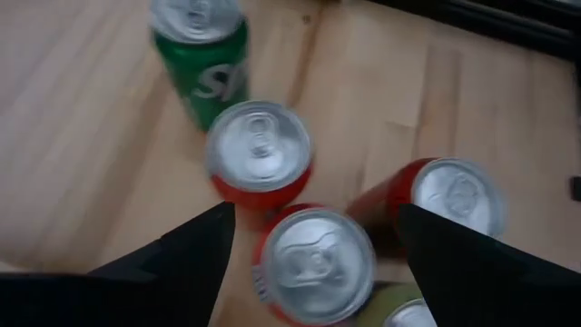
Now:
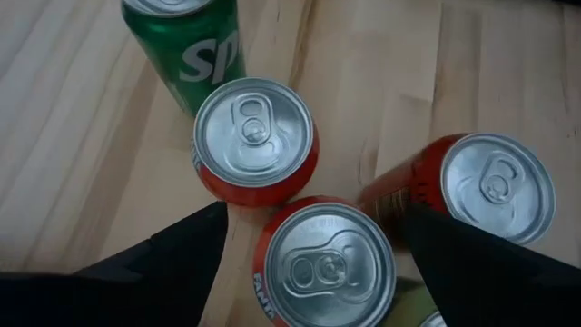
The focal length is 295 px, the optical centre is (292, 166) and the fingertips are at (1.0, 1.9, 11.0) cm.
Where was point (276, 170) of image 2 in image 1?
[277, 178]
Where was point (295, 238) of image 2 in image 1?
[290, 236]
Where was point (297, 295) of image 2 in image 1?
[289, 285]
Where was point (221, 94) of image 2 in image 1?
[234, 111]
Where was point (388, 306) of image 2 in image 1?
[365, 297]
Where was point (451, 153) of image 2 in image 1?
[423, 173]
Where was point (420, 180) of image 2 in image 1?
[397, 195]
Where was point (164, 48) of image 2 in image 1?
[184, 68]
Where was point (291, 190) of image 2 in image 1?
[288, 197]
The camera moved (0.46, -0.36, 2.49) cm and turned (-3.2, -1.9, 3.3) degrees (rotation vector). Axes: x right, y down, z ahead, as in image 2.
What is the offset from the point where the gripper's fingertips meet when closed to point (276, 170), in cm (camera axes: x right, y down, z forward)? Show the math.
In image 1: (277, 178)
Lens distortion: small
With the camera's turn undone = (277, 178) rotated by (3.2, 1.9, -3.3) degrees = (287, 162)
Parallax in x = 287 - 276 = 11 px
Pixels from centre = 287 - 292 = -5 px
Depth = (focal length · move right - pixels from centre · move ahead) / parallax = (295 · 0.46 - (-5) · 2.49) / 11 = (135.7 - (-12.45)) / 11 = 148.15 / 11 = 13.5 cm
Right of the camera = (x - centre x) · depth / focal length = (276 - 292) · 13.5 / 295 = -0.7 cm
Down from the camera = (y - centre y) · depth / focal length = (170 - 166) · 13.5 / 295 = 0.2 cm
From the fingertips = (right, down, depth) - fingertips = (-0.7, 0.2, 13.5) - (1.0, 1.9, 11.0) = (-1.7, -1.7, 2.5) cm
If I closed now, would that point be between the fingertips? no
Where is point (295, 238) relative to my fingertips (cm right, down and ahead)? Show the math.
In image 1: (290, 236)
Lens distortion: small
With the camera's turn undone = (290, 236) rotated by (3.2, 1.9, -3.3) degrees = (303, 219)
Parallax in y = 219 - 238 = -19 px
Pixels from centre = 219 - 166 = 53 px
Depth = (focal length · move down - pixels from centre · move ahead) / parallax = (295 · (-0.36) - 53 · 2.49) / (-19) = (-106.2 - 131.97) / (-19) = -238.17 / (-19) = 12.5 cm
Right of the camera = (x - centre x) · depth / focal length = (295 - 292) · 12.5 / 295 = 0.1 cm
Down from the camera = (y - centre y) · depth / focal length = (238 - 166) · 12.5 / 295 = 3.1 cm
From the fingertips = (right, down, depth) - fingertips = (0.1, 3.1, 12.5) - (1.0, 1.9, 11.0) = (-0.9, 1.2, 1.5) cm
If I closed now, would that point be between the fingertips? maybe
